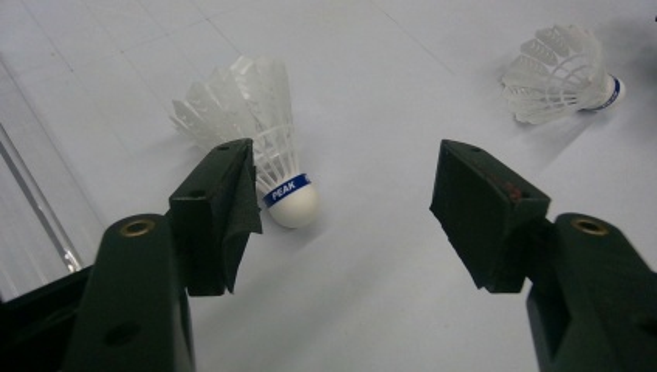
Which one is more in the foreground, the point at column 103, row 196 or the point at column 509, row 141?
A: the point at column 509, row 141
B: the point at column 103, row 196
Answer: B
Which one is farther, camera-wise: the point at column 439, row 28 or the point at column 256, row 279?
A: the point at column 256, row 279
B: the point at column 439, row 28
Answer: B
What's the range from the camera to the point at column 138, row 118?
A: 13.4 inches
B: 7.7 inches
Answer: B
